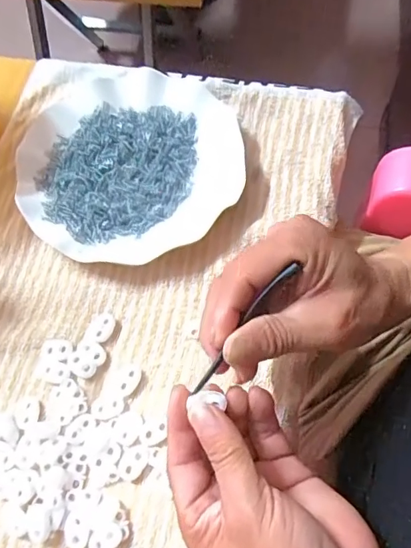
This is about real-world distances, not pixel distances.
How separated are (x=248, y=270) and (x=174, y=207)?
6.05 inches

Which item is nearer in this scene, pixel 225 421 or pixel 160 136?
pixel 225 421

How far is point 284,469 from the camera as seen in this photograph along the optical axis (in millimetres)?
270

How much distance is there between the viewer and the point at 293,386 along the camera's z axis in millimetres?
319

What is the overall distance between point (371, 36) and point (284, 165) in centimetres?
102.5

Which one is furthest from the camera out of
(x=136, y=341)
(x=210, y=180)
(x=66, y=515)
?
(x=210, y=180)

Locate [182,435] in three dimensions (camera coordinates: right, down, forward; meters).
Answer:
(-0.013, 0.091, 0.260)

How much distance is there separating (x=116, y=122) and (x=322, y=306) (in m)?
0.260

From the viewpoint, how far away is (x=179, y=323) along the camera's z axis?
0.346 m

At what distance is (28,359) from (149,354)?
0.090 m

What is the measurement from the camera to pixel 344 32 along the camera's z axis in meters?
1.202

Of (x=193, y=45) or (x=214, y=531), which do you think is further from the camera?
(x=193, y=45)

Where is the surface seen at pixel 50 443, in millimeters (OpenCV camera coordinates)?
(-104, 114, 311)

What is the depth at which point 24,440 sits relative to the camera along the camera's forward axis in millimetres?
316

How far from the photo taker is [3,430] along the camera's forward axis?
1.054ft

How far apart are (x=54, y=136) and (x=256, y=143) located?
174mm

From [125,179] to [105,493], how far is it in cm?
23.8

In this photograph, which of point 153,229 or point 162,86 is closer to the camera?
point 153,229

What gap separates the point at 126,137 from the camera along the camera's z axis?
15.82 inches

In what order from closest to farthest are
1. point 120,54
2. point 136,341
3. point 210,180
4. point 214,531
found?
point 214,531, point 136,341, point 210,180, point 120,54

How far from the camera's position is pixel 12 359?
13.63 inches

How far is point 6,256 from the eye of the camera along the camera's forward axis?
0.384m

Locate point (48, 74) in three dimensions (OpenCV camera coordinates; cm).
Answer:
(-15.2, -19.2, 46.2)
